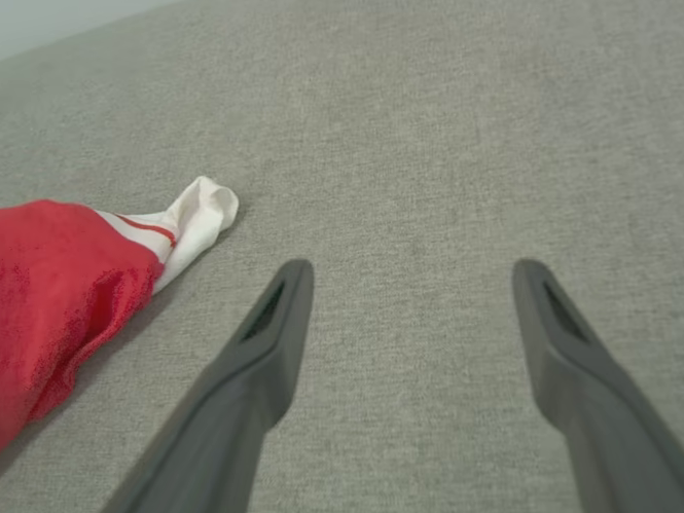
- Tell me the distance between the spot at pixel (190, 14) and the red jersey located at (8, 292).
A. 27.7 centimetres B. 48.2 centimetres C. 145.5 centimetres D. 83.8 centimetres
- A
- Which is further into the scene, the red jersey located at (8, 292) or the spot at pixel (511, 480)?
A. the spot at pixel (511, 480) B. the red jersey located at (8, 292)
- B
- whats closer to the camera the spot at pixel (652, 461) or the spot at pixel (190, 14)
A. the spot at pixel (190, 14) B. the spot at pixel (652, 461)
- B
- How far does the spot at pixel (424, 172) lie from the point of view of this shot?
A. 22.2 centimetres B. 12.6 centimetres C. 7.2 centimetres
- A
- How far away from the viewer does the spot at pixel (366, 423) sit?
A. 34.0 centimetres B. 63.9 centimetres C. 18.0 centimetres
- C
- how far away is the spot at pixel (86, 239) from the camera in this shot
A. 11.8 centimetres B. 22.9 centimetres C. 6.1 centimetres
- B
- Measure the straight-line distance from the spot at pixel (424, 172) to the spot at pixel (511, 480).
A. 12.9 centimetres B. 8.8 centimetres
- A
